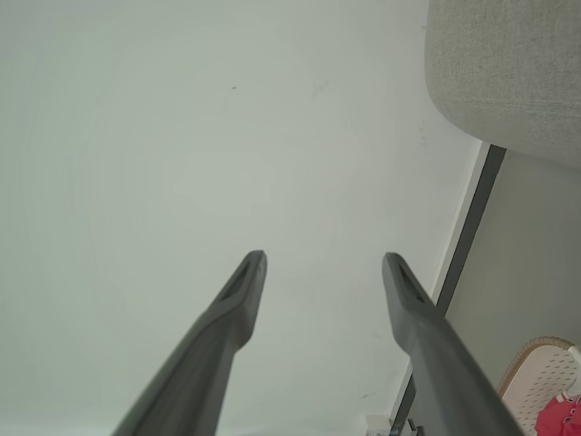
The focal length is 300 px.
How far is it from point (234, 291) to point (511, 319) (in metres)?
0.71

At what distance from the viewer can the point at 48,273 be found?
2.447ft

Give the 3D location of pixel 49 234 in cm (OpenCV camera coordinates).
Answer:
(-53.7, 3.9, 71.1)

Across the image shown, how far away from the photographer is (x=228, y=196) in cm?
68.0

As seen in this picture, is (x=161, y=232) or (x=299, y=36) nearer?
(x=299, y=36)

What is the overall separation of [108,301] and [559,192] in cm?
102.9

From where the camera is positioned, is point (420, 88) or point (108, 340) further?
point (108, 340)

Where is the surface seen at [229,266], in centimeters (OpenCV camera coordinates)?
(-14.9, 11.8, 74.0)

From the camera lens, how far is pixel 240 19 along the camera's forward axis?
559 mm

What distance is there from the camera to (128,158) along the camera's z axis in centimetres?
65.1

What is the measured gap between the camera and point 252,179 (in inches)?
26.22

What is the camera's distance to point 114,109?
617mm

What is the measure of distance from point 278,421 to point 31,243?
2.867 ft

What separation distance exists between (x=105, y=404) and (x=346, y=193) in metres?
0.97

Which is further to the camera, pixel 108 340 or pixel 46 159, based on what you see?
pixel 108 340

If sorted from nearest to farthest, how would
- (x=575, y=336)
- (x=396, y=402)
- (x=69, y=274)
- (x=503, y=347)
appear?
(x=575, y=336) → (x=503, y=347) → (x=69, y=274) → (x=396, y=402)

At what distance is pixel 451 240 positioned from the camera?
2.333 ft

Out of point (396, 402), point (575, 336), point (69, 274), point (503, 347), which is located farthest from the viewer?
point (396, 402)

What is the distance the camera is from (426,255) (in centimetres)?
74.0

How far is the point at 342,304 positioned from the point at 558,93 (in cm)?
69.7

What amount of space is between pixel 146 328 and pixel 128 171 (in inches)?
16.60

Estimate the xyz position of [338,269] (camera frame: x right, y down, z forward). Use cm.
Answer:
(12.2, 13.4, 75.1)

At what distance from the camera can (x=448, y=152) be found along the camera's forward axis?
2.111ft
